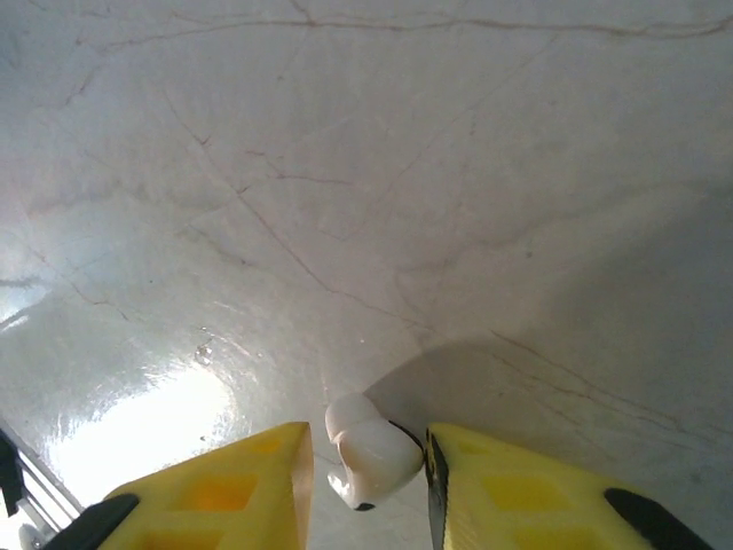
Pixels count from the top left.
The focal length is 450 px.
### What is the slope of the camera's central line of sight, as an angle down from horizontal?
53°

